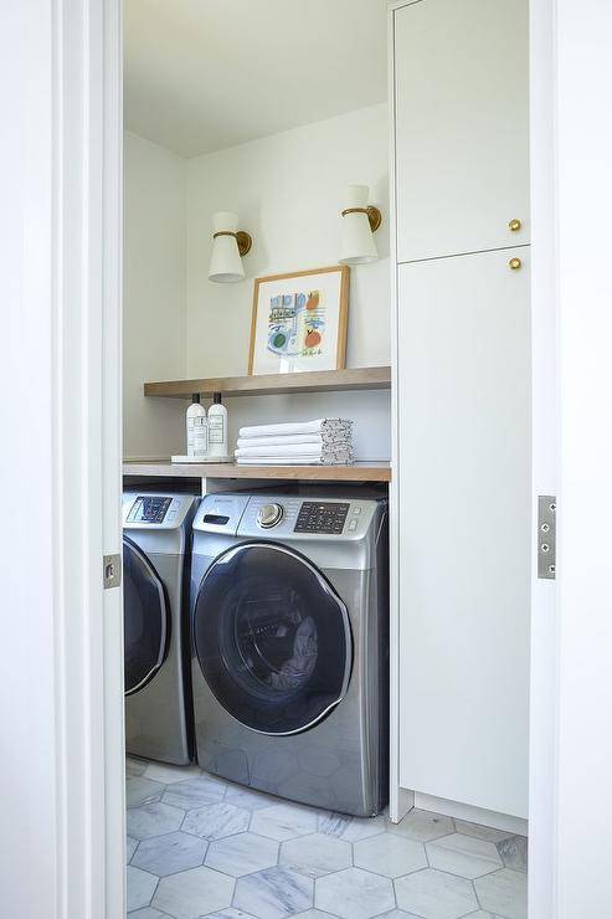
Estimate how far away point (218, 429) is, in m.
2.535
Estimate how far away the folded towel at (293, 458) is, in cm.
220.9
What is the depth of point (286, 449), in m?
2.197
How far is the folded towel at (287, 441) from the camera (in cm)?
221.1
